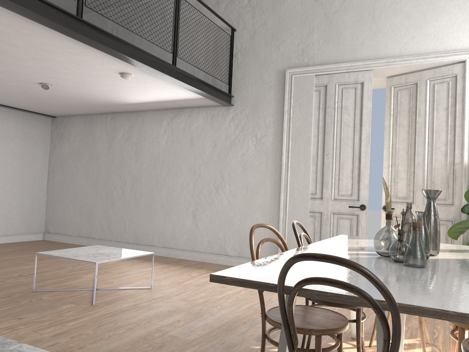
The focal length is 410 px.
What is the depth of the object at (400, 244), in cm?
206.2
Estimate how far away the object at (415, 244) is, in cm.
193.7
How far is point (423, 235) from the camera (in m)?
2.176
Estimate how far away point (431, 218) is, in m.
2.339
